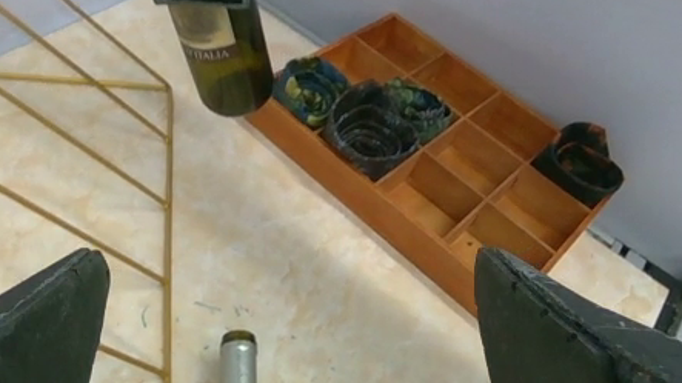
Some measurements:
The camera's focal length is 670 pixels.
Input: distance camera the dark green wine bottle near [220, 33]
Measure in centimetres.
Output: 57.0
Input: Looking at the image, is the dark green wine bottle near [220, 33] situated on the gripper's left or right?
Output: left
